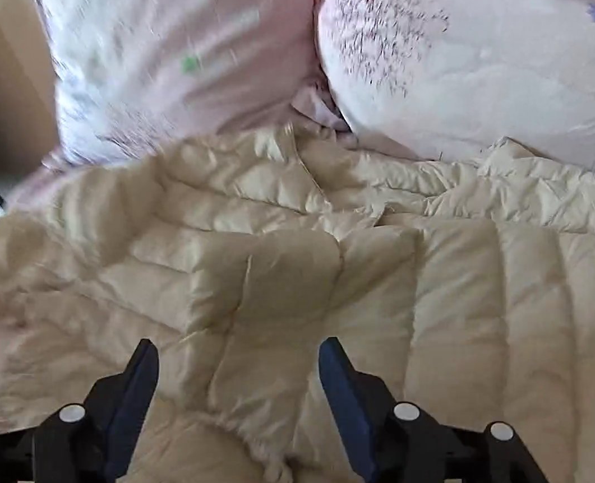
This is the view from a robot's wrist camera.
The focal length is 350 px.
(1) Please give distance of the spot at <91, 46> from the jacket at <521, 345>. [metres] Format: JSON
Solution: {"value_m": 0.556}
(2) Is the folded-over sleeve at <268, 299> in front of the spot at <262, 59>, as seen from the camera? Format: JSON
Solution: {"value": true}
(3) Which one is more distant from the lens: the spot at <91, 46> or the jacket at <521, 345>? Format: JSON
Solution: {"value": "spot at <91, 46>"}
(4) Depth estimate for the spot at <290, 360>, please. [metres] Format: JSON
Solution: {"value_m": 0.155}
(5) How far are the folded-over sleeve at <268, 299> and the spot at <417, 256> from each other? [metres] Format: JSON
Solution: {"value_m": 0.080}
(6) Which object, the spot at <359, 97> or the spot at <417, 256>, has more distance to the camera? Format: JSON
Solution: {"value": "spot at <359, 97>"}
